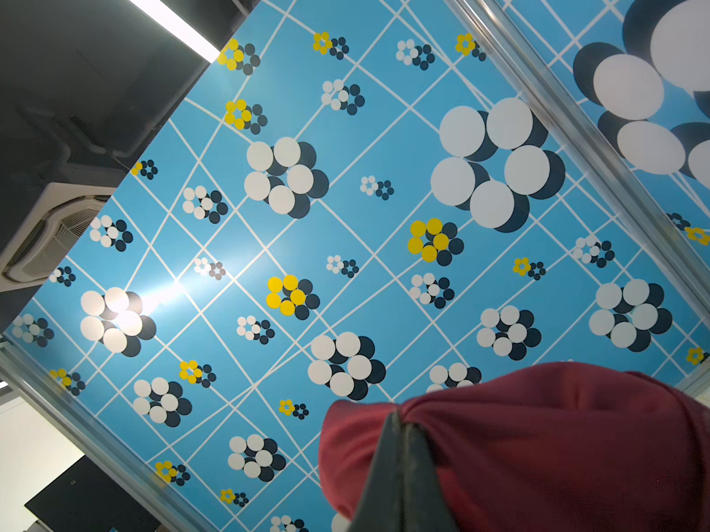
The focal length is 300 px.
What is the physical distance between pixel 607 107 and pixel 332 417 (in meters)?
0.530

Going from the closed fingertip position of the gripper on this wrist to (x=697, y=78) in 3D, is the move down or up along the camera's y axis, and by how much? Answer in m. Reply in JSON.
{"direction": "up", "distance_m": 0.236}

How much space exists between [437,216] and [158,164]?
1.681 ft

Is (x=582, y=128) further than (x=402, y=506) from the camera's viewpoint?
Yes

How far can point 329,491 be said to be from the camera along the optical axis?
0.378ft

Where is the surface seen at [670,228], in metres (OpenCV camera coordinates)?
(0.524, -0.058, 0.422)

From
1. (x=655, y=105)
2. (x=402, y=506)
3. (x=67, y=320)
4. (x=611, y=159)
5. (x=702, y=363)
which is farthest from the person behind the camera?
(x=67, y=320)

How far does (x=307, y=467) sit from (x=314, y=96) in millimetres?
677

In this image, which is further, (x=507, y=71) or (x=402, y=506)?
(x=507, y=71)

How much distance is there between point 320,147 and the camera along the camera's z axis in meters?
0.531

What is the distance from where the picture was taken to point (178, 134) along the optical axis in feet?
1.874

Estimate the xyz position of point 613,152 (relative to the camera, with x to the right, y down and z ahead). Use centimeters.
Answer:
(41.8, -17.2, 42.0)

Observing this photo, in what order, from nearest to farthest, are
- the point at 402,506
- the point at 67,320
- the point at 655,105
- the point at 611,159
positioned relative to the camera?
the point at 402,506 < the point at 655,105 < the point at 611,159 < the point at 67,320

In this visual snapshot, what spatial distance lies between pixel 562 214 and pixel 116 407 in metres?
0.946

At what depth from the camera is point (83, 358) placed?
688 mm

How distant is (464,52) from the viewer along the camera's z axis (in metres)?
0.462

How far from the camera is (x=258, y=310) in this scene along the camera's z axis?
0.604 m

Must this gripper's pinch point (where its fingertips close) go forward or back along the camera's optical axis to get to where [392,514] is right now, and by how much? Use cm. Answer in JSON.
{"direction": "back", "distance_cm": 3.7}

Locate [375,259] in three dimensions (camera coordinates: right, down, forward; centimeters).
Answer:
(4.3, -1.3, 54.7)

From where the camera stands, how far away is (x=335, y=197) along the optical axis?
21.28 inches

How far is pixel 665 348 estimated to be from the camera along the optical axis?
481 mm

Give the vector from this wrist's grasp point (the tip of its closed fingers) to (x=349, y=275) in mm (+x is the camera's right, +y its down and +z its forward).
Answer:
(-16, -32, 466)

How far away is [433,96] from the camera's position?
483mm

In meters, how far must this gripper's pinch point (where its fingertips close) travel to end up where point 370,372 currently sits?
0.513

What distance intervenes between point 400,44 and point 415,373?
0.552 meters

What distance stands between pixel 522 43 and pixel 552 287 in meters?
0.385

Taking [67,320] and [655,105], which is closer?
[655,105]
